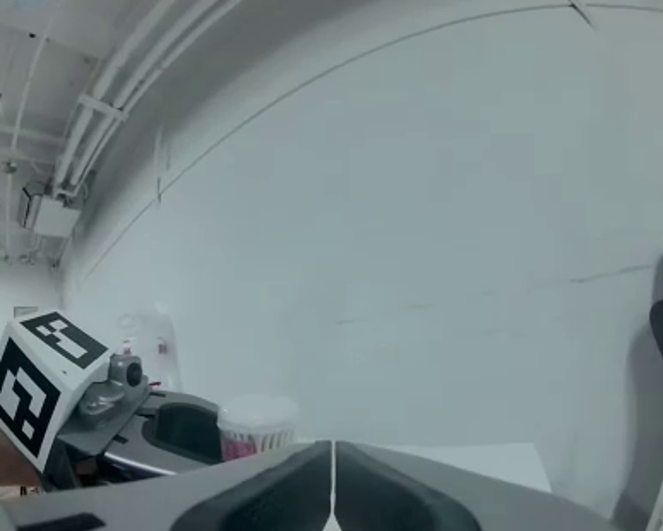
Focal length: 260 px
[INFO] point (550,129) depth from viewpoint: 62 centimetres.
[INFO] farther target (point (257,302), point (454,374)): Point (257,302).
[INFO] point (151,163) camera distance: 171 centimetres.
